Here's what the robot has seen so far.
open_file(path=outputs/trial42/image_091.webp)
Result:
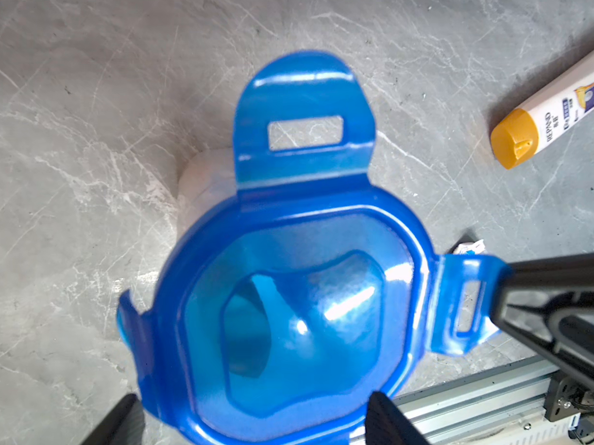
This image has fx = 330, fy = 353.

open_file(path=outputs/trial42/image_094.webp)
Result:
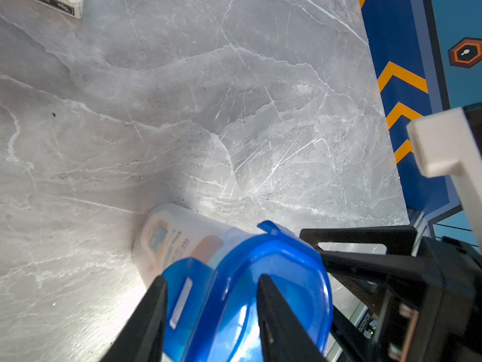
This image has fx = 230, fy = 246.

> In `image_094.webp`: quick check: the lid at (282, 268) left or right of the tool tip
Right.
